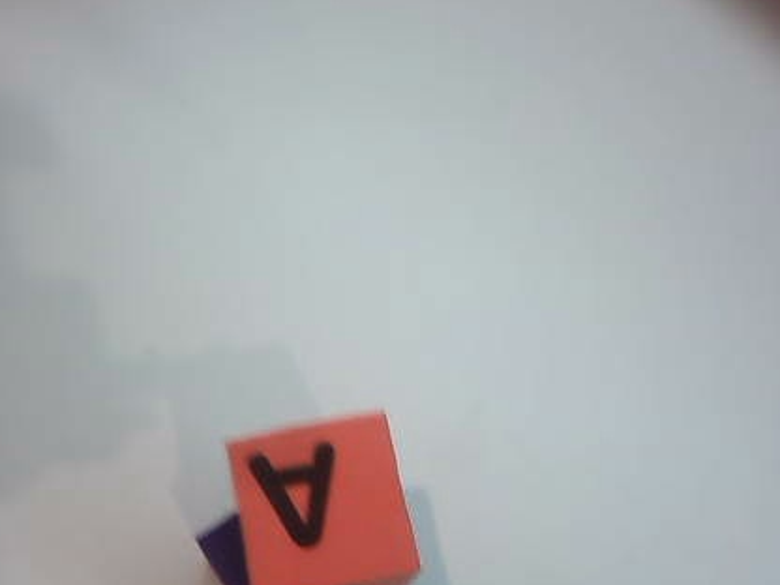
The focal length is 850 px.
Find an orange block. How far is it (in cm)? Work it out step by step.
Location: (329, 533)
Opposite edges: (242, 531), (403, 496)
Size in the image = sqrt((403 - 242)^2 + (531 - 496)^2) = 165 px
Physical size: about 4.9 cm
Distance = focal length * physical size / size in the image = 850 * 4.9 / 165 = 25.2 cm
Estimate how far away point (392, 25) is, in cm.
43.5
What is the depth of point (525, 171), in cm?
41.5
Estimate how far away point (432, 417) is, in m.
0.371
